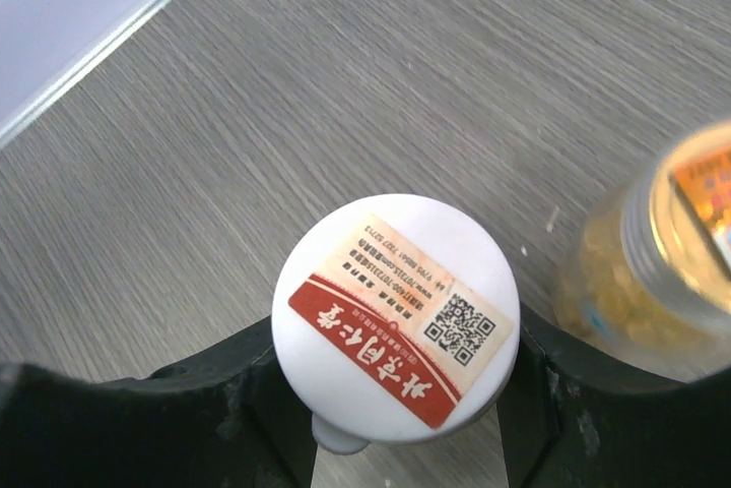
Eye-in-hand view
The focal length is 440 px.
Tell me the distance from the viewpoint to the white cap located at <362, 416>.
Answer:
That's 6.6 cm.
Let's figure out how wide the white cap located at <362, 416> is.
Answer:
I'd estimate 4.0 cm.
